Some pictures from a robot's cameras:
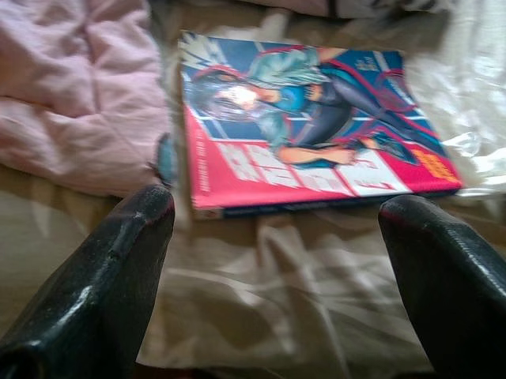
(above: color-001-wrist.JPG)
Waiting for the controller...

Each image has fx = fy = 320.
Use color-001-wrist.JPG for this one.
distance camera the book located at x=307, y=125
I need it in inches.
9.4
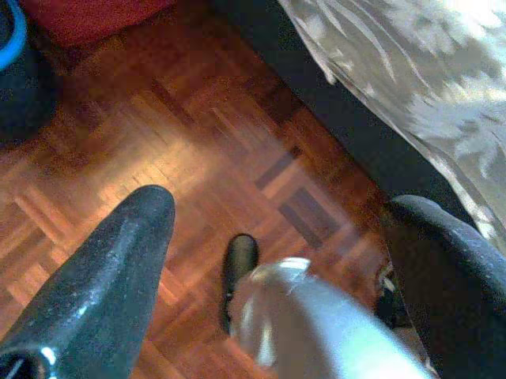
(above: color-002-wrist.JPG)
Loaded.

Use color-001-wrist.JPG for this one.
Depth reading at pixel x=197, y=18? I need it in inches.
11.0
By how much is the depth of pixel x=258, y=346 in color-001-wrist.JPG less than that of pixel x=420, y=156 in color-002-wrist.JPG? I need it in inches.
10.2
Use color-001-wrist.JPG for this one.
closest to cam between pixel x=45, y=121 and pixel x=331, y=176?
pixel x=45, y=121
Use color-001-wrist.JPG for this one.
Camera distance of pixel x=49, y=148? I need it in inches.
7.1
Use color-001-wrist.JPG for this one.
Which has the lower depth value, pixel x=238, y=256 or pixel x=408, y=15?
pixel x=238, y=256
